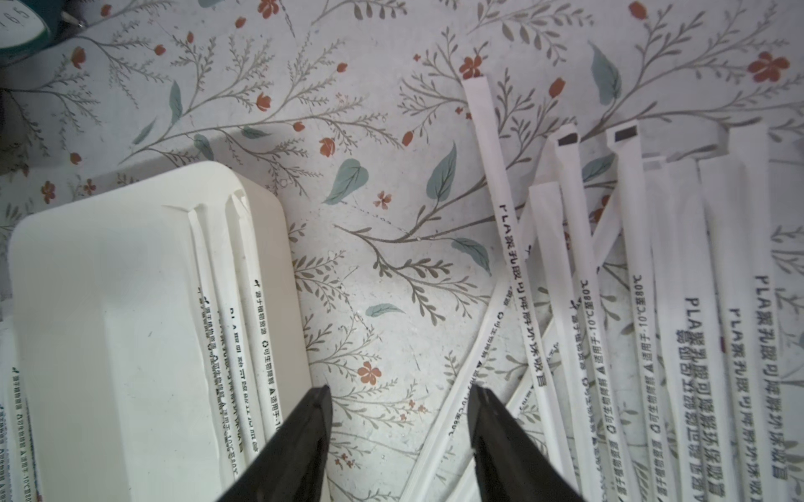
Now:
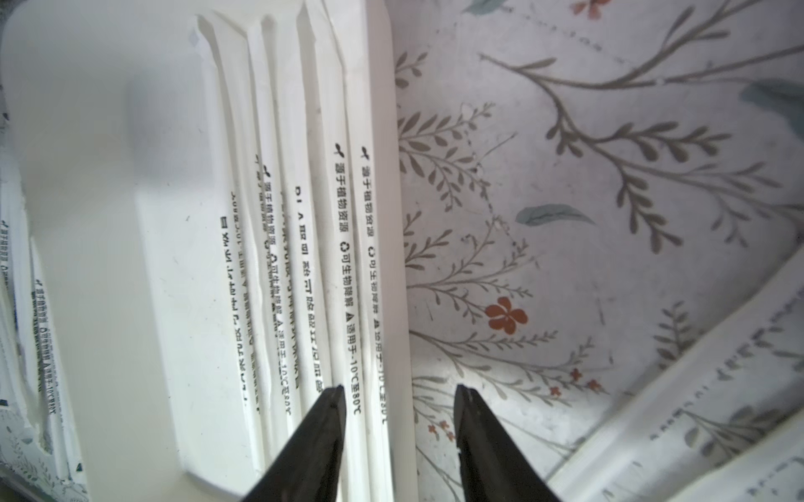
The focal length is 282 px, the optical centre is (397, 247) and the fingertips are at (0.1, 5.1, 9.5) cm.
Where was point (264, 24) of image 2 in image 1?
[197, 208]
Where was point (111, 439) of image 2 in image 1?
out of view
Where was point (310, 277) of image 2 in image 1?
[243, 367]
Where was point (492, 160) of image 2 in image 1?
[348, 281]
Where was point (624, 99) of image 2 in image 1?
[405, 247]
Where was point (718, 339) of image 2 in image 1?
[466, 370]
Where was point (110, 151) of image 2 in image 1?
[85, 290]
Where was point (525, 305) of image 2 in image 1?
[378, 365]
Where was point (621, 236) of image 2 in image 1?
[418, 318]
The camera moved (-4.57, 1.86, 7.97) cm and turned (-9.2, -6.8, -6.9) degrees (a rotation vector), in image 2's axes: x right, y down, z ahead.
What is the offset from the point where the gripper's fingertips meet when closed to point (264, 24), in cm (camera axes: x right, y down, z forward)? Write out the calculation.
Match in image 1: (197, 208)
Lens distortion: small
Corrected for the turn = (197, 208) rotated by (9.2, 6.8, 6.9) degrees = (245, 144)
Shift in y = 144 − 24 = 120 px
Pixels from centre = 144 − 247 = -103 px
Depth = (focal length × move down − pixels from centre × move ahead) / shift = (282 × 1.86 − (-103) × 7.97) / 120 = (524.52 − (-820.91)) / 120 = 1345.43 / 120 = 11.2 cm
Right of the camera ≈ -5.3 cm
Down from the camera ≈ -8.3 cm
From the fingertips = (right, down, depth) − fingertips = (-5.3, -8.3, 11.2) − (0.1, 5.1, 9.5) = (-5.4, -13.4, 1.7) cm
Between the fingers? no
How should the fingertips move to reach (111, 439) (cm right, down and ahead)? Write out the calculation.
Match in image 1: out of view, so can't triangulate
Estimated depth ≈ 16.0 cm
Right of the camera ≈ -16.3 cm
Down from the camera ≈ 10.3 cm
From the fingertips = (right, down, depth) − fingertips = (-16.3, 10.3, 16.0) − (0.1, 5.1, 9.5) = (-16.4, 5.2, 6.5) cm
Between the fingers? no
